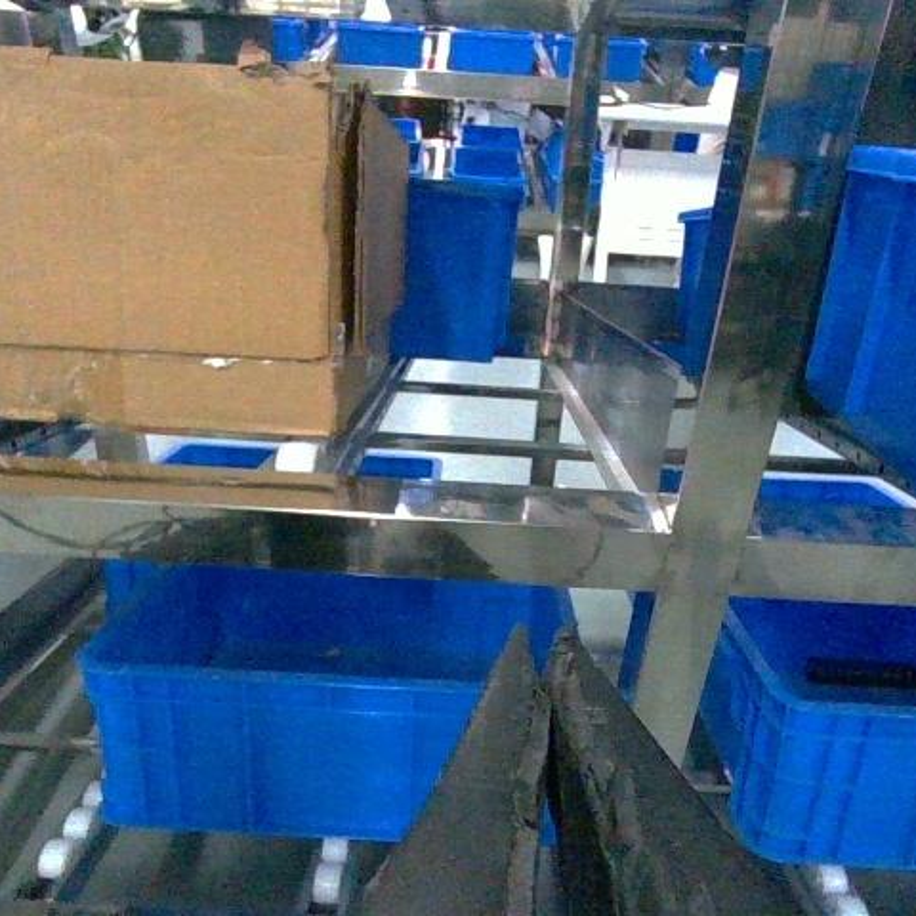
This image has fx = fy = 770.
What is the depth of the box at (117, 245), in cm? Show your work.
Actual size ≈ 18.5 cm
Edges: (106, 422), (130, 64)
Size in pixels = √((130 - 106)² + (422 - 64)²) = 359 px
Depth = focal length × actual size / size in pixels = 770 × 18.5 / 359 = 39.7 cm
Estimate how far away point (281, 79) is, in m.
0.373
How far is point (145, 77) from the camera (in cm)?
37.3
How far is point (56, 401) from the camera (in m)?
0.429
